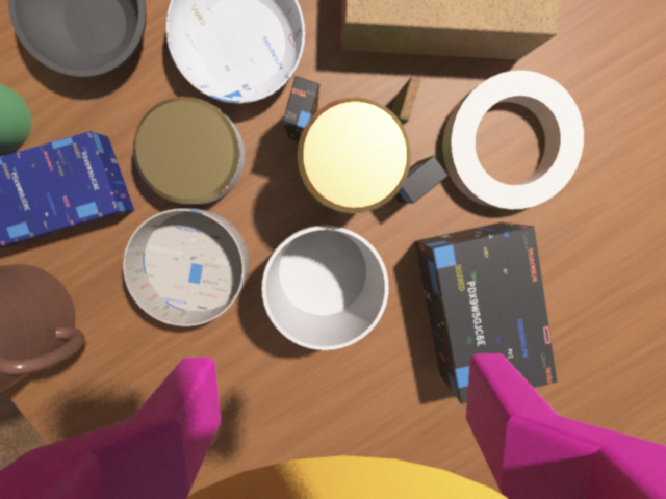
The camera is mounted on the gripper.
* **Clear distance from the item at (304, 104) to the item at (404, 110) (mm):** 63 millimetres
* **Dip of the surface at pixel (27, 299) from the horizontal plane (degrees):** 89°
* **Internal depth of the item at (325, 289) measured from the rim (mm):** 71 millimetres
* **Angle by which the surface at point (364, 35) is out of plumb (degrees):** 0°
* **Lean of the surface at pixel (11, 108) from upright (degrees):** 4°
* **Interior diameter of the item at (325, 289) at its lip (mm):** 89 millimetres
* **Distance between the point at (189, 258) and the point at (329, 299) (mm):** 132 millimetres
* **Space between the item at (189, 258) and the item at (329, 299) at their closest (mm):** 21 millimetres
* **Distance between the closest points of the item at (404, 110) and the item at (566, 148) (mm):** 43 millimetres
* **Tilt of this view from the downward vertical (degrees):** 7°
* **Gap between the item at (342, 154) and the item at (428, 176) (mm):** 6 millimetres
